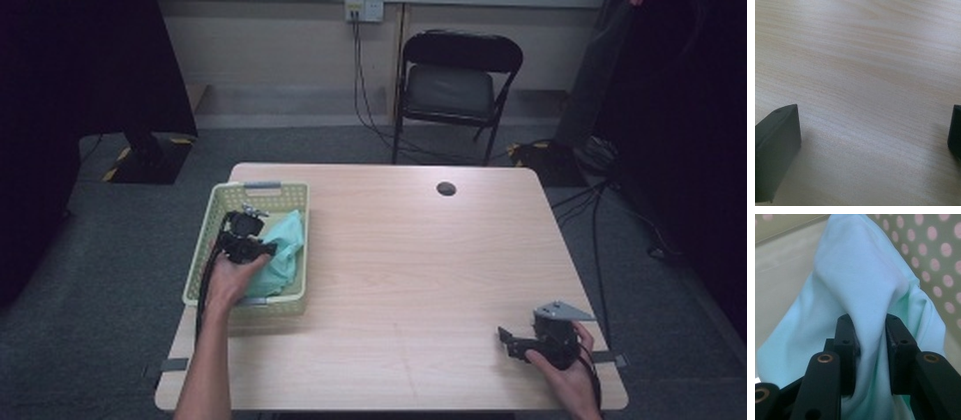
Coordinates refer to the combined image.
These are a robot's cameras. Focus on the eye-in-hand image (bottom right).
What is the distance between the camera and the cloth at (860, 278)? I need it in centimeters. 10.0 centimeters.
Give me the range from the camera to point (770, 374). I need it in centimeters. 11.5 centimeters.
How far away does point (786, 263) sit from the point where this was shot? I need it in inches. 6.8 inches.
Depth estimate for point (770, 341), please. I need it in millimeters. 125 millimeters.
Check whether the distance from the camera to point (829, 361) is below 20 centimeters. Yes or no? Yes.
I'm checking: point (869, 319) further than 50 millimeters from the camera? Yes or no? Yes.
